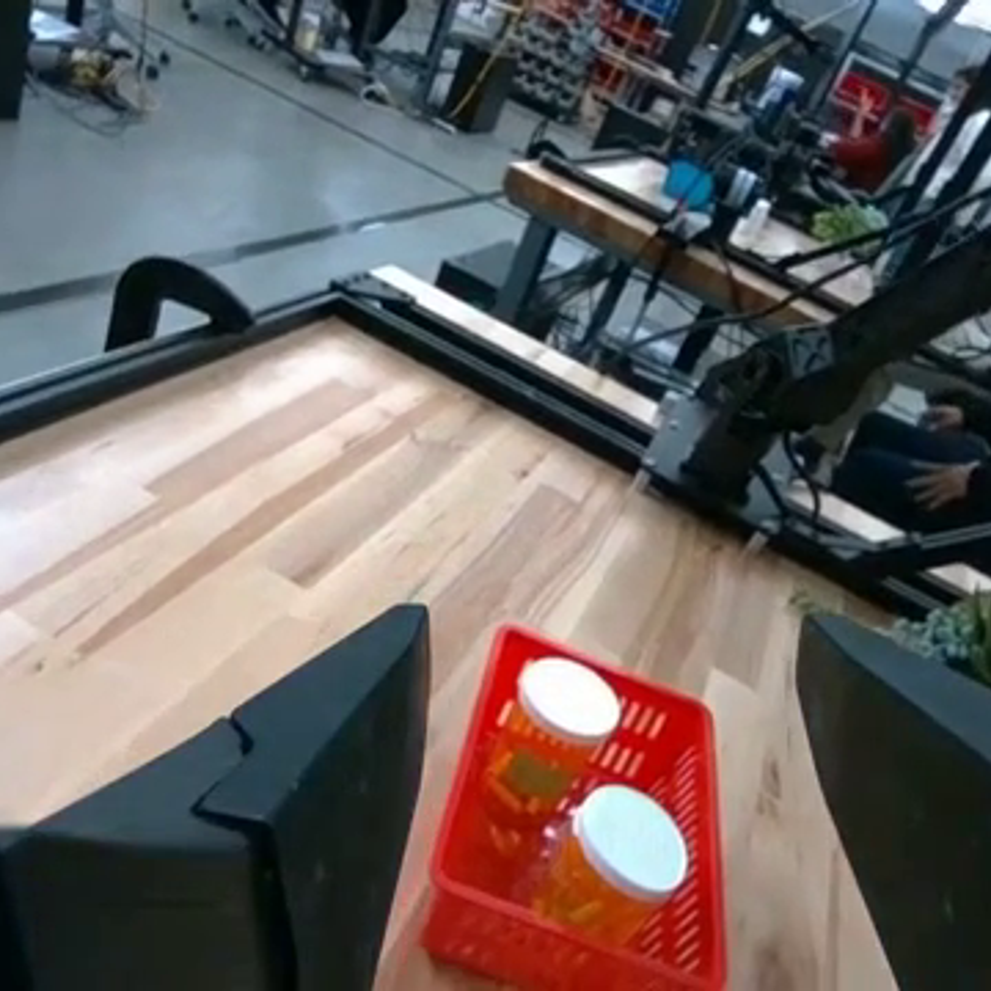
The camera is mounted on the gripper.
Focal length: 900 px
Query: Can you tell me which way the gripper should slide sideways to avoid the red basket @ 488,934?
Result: right
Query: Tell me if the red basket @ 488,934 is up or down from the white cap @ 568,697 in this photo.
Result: down
